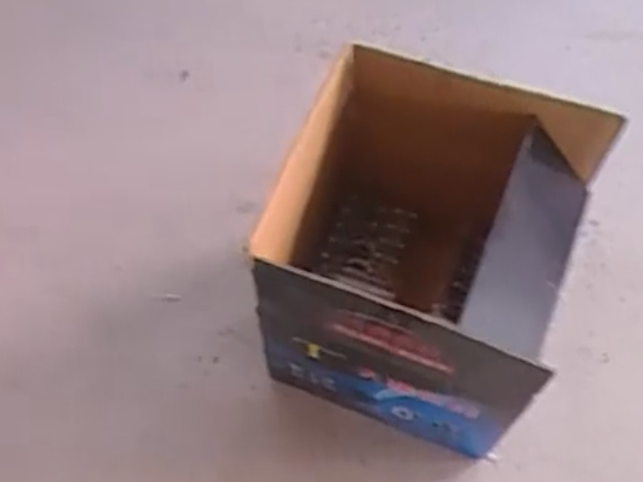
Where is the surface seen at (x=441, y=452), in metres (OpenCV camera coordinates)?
(0.189, 0.335, 1.372)

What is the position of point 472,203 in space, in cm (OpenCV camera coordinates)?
(23.5, -5.9, 133.9)

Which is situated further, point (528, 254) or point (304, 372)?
point (304, 372)

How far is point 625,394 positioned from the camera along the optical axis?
144.6 cm

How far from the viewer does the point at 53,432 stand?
1356 mm

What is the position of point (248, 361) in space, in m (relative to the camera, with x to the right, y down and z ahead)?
(-0.119, 0.197, 1.394)

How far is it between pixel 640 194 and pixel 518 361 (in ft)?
2.486

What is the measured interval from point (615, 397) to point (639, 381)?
0.188 ft

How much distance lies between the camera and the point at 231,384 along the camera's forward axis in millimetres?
1380

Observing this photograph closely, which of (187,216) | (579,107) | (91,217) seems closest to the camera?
(579,107)

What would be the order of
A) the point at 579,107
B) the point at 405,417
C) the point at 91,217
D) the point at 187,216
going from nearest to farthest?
1. the point at 579,107
2. the point at 405,417
3. the point at 91,217
4. the point at 187,216

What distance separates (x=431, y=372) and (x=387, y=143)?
1.147 feet

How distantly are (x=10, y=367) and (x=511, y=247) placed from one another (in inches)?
33.10

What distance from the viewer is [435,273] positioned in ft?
4.520

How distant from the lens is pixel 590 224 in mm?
1559

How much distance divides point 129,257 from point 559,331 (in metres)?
0.746

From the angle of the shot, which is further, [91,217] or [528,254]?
[91,217]

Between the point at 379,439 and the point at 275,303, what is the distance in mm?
399

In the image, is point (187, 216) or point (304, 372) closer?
point (304, 372)

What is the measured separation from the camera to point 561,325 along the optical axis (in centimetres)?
146.3

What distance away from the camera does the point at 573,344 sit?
146.4 cm

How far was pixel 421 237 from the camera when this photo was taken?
56.32 inches

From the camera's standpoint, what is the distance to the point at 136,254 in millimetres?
1484
